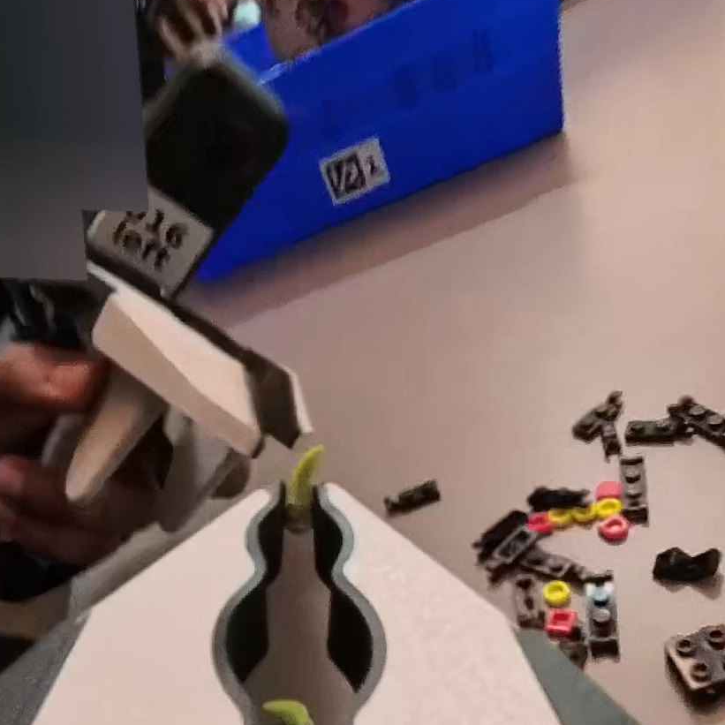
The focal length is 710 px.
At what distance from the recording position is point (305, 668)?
232 millimetres

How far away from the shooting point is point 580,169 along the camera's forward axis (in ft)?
1.539

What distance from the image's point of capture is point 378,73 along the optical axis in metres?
0.488

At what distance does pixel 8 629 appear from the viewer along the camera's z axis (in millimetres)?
291

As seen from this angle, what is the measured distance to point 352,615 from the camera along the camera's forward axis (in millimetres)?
95

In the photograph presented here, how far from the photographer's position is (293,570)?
276 mm

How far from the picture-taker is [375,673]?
0.081 meters

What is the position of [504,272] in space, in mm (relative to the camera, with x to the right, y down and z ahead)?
(72, -39, 406)

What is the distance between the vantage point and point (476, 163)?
0.527 m

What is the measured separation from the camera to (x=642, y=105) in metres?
0.505

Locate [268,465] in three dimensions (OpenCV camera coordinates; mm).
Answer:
(-47, 53, 341)

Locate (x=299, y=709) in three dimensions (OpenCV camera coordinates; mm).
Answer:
(-19, 106, 197)
